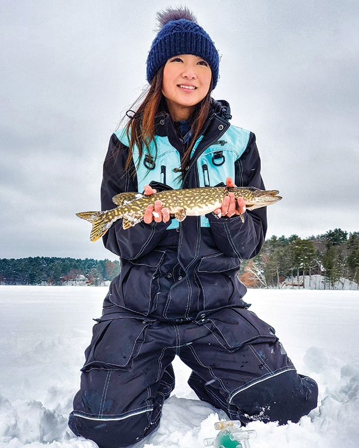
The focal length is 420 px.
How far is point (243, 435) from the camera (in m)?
0.769
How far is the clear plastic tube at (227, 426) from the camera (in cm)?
80.6
